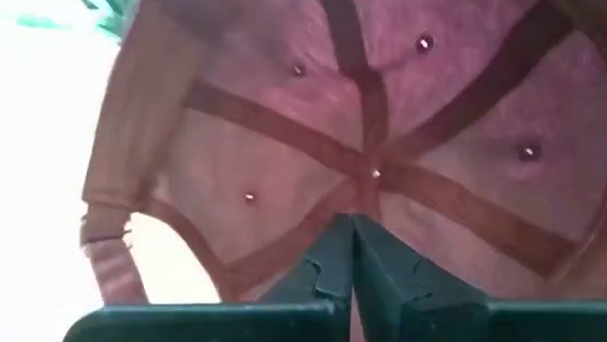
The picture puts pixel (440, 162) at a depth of 0.149m.
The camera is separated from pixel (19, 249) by 0.287m.
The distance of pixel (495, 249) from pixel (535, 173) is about 0.034m.
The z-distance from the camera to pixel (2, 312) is 0.265m.
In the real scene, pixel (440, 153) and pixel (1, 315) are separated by 0.318m, point to point.
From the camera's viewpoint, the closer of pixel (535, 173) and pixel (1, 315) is pixel (535, 173).
